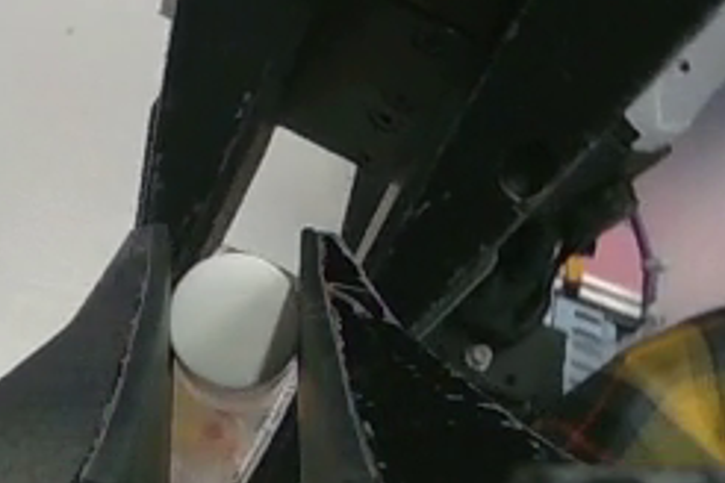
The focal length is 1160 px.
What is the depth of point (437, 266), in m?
0.169
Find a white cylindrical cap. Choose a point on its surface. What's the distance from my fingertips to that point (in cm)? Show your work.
Where the fingertips would meet: pixel (241, 257), depth ~ 14.9 cm
White cylindrical cap: pixel (231, 310), depth ~ 13.2 cm
Ahead = object depth - fingertip depth = 13.2 - 14.9 = -1.7 cm
Right of the fingertips ~ -0.1 cm
Down from the fingertips ~ 0.4 cm
Total distance = sqrt(ahead**2 + right**2 + down**2) = sqrt((-1.7)**2 + (-0.1)**2 + 0.4**2) = 1.7 cm
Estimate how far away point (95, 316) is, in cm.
11.3
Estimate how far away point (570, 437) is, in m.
0.548
